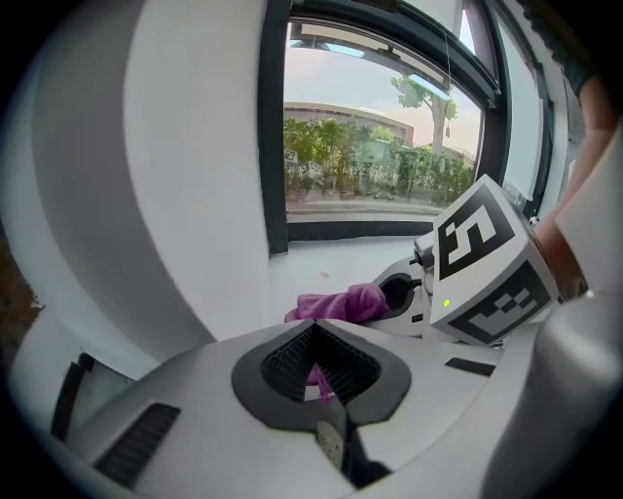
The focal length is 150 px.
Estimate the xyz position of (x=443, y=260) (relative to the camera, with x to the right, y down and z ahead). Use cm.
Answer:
(8.4, 0.8, 7.6)

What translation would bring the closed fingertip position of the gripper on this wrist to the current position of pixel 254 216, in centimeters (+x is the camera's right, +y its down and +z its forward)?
(-9.0, -9.8, 8.9)

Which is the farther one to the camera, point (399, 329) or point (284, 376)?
point (399, 329)

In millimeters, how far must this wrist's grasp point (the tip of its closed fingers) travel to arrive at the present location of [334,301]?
51

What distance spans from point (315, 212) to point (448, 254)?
37.0 centimetres

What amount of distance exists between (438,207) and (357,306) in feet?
2.18

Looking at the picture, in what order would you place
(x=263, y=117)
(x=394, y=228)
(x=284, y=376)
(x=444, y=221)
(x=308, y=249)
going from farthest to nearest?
(x=394, y=228) > (x=308, y=249) > (x=263, y=117) > (x=444, y=221) > (x=284, y=376)

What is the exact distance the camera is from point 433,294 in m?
0.07

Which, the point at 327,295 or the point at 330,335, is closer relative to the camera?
the point at 330,335

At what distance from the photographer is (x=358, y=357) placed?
2.43 inches

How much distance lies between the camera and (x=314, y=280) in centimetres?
27.0

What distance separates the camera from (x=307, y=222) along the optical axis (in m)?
0.35

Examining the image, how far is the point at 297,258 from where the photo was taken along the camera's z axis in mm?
320

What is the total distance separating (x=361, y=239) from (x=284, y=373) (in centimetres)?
37.7

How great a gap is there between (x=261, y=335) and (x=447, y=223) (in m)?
0.15

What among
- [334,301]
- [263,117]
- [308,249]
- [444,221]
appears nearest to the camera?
[444,221]

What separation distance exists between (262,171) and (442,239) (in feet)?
0.88

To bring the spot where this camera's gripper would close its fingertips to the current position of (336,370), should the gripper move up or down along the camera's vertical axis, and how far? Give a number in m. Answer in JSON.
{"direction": "down", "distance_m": 0.026}

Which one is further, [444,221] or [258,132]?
[258,132]

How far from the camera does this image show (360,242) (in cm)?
38.8

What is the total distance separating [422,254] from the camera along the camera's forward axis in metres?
0.10

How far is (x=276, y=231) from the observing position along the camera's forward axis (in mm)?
300

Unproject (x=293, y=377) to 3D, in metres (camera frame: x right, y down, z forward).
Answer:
(-0.012, 0.082, 0.075)

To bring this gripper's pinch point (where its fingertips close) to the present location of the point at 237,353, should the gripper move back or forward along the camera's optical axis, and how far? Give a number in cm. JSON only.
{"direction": "back", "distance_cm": 5.0}

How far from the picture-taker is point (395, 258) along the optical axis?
13.08 inches

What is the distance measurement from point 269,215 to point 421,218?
1.601 ft

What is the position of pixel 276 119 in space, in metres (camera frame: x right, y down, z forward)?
(-0.058, -0.211, 0.192)
